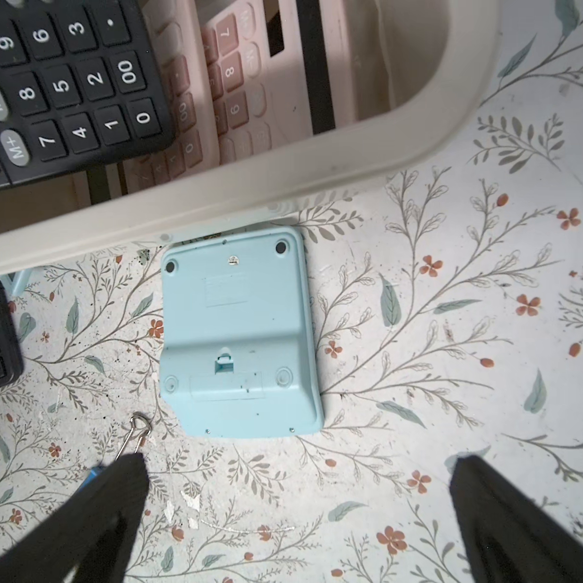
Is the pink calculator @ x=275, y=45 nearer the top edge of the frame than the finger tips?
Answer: Yes.
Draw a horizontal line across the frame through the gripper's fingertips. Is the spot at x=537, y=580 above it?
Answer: No.
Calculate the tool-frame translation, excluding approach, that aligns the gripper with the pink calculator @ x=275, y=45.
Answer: You'd move 17 mm left and 119 mm up.
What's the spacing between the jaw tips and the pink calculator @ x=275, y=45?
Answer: The pink calculator @ x=275, y=45 is 199 mm away.
